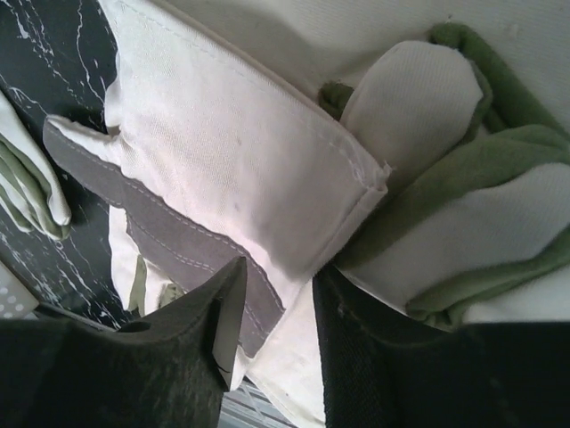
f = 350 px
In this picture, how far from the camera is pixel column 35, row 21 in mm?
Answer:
170 millimetres.
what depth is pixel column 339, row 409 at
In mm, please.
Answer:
87 millimetres.
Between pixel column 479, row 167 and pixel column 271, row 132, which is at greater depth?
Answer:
Pixel column 271, row 132.
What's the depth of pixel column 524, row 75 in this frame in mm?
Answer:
90 millimetres.
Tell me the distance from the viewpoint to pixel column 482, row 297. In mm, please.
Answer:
108 millimetres.
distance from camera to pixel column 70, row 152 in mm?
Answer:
196 millimetres.
